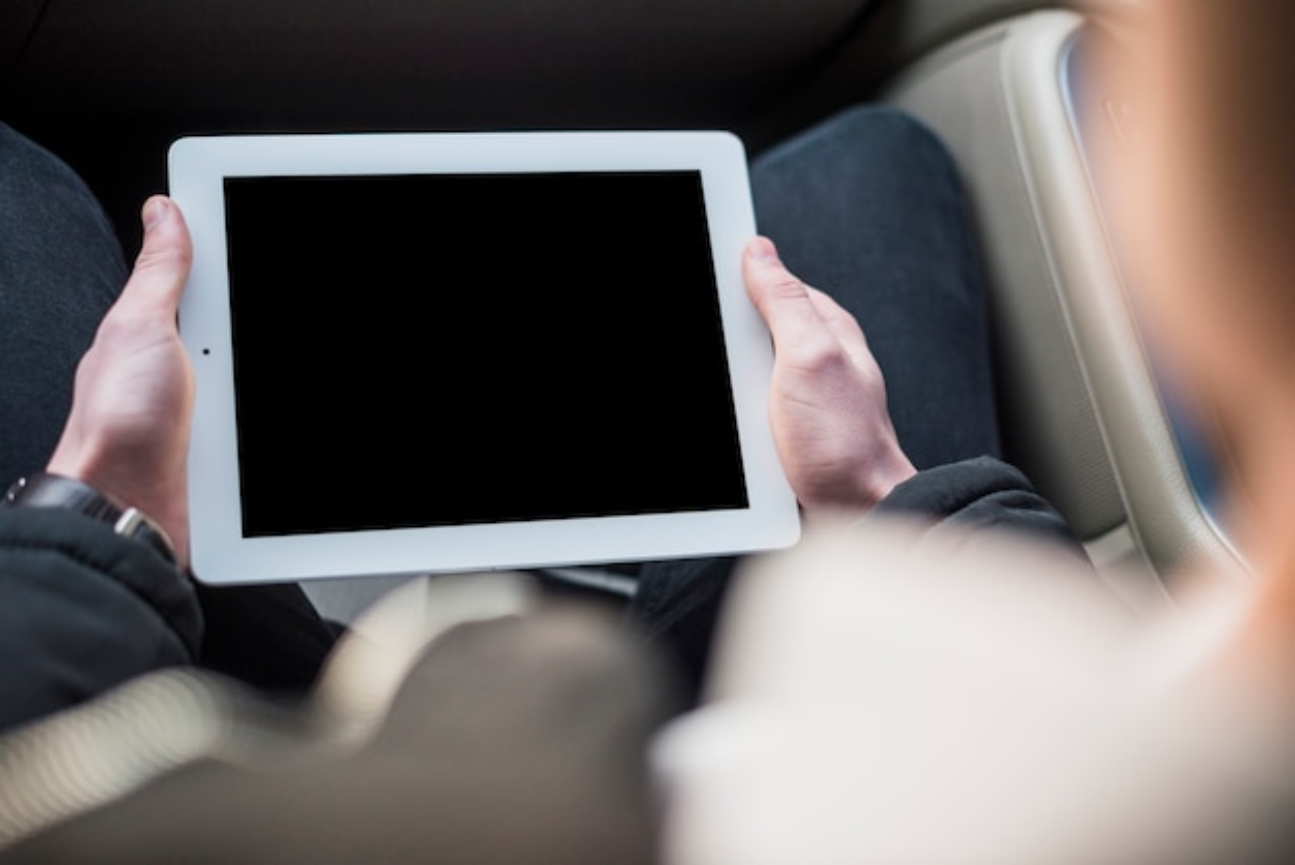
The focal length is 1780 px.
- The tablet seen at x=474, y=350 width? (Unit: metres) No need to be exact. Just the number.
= 0.17
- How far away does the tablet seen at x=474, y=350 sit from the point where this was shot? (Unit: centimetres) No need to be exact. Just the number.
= 72
